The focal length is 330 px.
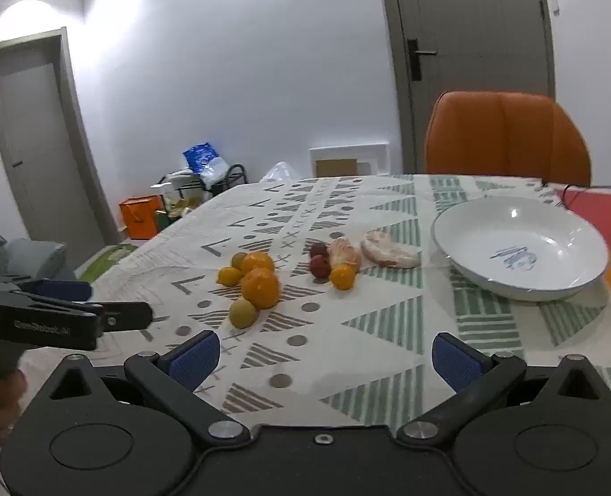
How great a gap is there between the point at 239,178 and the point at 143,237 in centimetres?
112.6

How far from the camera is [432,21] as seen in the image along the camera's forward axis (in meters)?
1.341

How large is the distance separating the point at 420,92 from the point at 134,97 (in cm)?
204.7

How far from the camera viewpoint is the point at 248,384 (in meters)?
0.251

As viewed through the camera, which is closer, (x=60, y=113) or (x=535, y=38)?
(x=535, y=38)

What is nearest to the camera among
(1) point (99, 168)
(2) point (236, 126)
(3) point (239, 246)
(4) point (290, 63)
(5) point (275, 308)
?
(5) point (275, 308)

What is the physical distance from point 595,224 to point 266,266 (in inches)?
19.16

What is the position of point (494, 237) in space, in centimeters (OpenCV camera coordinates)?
(23.4, -1.4, 36.5)

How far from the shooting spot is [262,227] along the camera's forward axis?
508mm

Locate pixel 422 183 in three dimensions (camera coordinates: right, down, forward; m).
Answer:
(0.214, -0.120, 0.577)

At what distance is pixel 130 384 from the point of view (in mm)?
75

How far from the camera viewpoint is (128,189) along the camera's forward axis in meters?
2.605

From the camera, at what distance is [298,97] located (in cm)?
180.8

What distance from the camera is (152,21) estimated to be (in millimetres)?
1787

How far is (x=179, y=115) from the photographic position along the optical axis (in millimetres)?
2109

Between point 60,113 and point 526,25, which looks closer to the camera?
point 526,25

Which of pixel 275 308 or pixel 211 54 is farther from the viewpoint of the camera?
pixel 211 54

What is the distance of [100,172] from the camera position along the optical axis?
97.24 inches

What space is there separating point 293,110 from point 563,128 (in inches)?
59.47

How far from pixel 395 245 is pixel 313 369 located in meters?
0.193

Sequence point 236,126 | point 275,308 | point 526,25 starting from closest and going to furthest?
point 275,308 < point 526,25 < point 236,126

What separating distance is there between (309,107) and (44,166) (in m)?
2.120

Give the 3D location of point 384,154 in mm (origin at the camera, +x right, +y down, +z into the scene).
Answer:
(441, -527, 1783)
